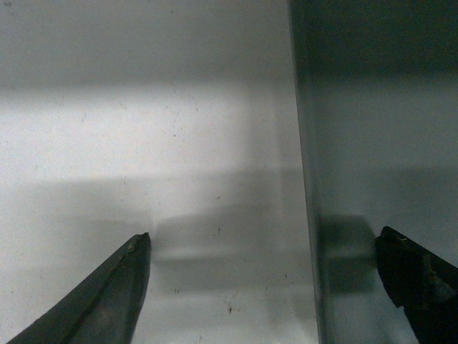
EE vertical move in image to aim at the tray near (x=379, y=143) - up
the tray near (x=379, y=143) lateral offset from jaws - right: 2 inches
